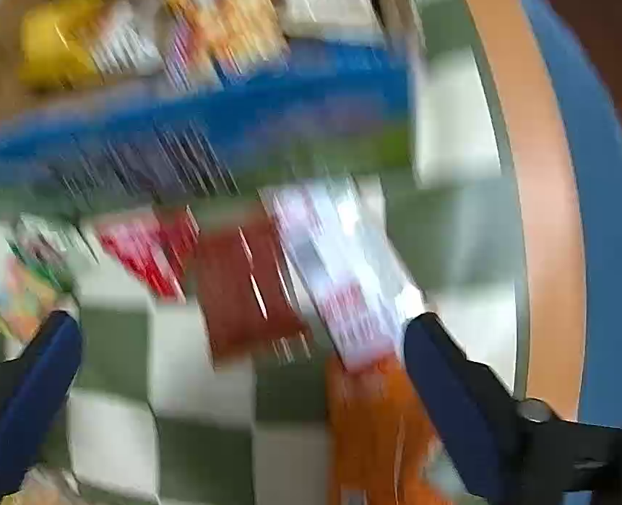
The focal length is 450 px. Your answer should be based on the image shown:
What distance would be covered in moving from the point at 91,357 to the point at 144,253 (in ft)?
0.291

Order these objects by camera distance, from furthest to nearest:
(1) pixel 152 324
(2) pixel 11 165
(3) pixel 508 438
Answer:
(1) pixel 152 324, (2) pixel 11 165, (3) pixel 508 438

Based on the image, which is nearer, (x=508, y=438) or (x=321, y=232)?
(x=508, y=438)

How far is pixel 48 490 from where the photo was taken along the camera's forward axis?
0.265m

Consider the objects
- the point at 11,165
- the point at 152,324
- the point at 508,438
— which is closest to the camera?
the point at 508,438

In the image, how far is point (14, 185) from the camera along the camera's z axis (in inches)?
10.38

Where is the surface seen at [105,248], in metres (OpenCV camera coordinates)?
(-0.151, 0.000, 0.306)

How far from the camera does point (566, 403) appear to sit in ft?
0.758

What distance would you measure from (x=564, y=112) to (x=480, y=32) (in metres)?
0.081

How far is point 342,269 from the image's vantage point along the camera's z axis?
10.66 inches

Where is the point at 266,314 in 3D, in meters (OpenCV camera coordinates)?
(-0.027, 0.038, 0.271)

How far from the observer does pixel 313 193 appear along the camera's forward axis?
0.284 metres

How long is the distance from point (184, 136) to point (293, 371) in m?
0.149

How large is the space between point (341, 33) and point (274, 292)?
0.602 ft

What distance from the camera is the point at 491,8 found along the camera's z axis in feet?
0.889

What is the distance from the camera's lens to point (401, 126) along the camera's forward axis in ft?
0.744

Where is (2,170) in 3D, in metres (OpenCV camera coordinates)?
(-0.203, -0.050, 0.242)

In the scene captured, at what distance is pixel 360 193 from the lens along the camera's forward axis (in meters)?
0.280

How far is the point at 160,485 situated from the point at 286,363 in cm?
12.7

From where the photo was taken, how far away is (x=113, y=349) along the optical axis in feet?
0.951

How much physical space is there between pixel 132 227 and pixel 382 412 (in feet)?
0.686

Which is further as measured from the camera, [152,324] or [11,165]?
[152,324]

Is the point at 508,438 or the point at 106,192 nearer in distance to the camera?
the point at 508,438
